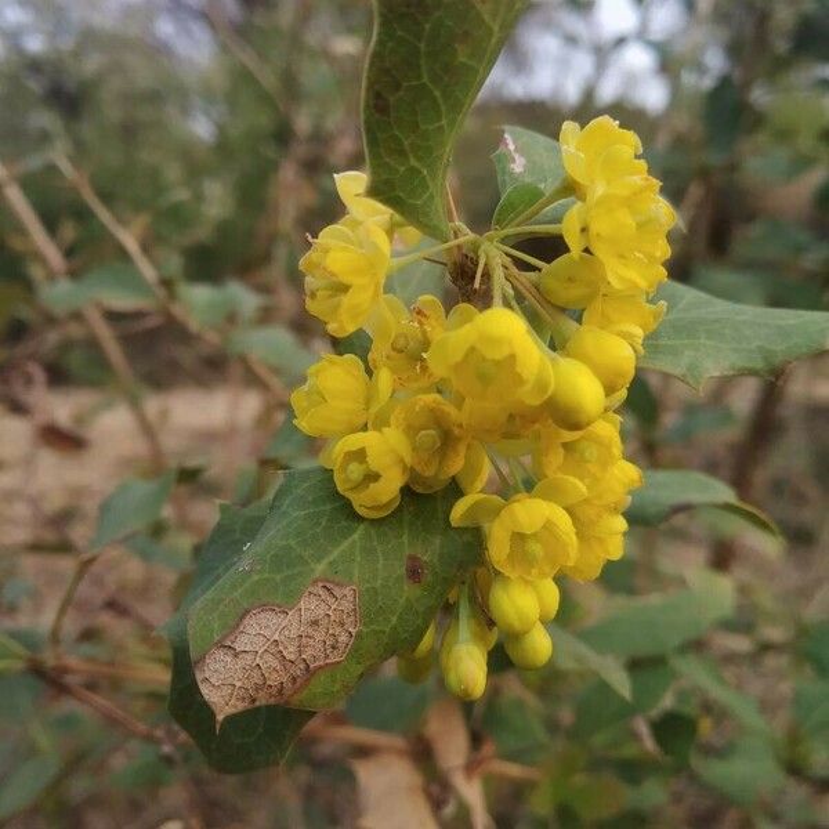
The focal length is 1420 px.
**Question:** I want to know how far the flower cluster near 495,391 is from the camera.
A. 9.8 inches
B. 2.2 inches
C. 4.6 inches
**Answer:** C. 4.6 inches

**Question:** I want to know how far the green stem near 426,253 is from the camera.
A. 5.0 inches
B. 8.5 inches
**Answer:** A. 5.0 inches

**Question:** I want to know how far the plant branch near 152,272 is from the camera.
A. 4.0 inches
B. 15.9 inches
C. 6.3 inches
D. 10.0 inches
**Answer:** D. 10.0 inches

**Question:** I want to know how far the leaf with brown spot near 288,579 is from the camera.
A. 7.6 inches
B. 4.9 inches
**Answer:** B. 4.9 inches

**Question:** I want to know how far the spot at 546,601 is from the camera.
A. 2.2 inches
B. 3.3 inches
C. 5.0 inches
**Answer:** C. 5.0 inches

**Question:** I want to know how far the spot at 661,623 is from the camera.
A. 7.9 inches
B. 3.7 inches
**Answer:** A. 7.9 inches

